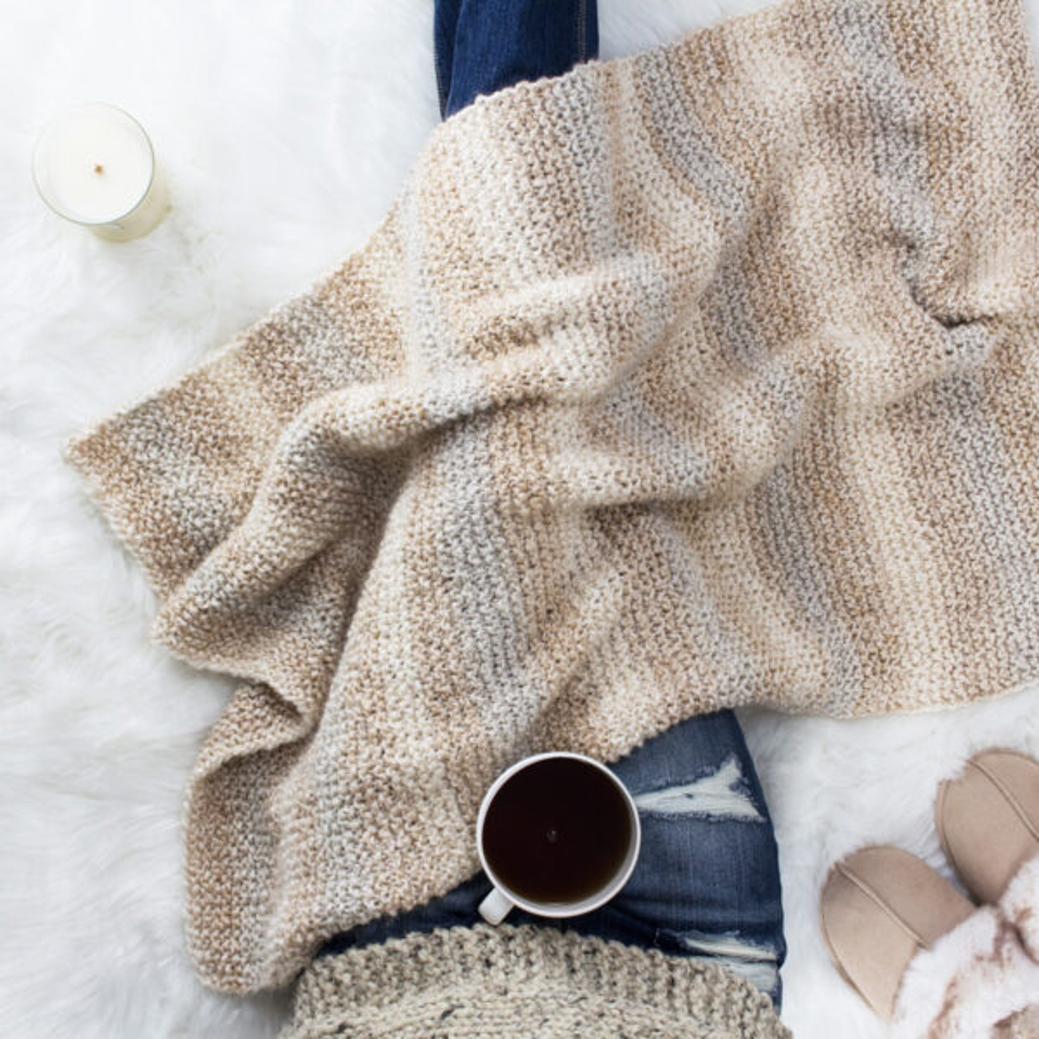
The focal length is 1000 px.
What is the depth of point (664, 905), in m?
0.767
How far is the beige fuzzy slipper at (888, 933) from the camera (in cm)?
88.3
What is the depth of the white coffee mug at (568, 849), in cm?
68.3
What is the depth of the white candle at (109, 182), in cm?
78.2
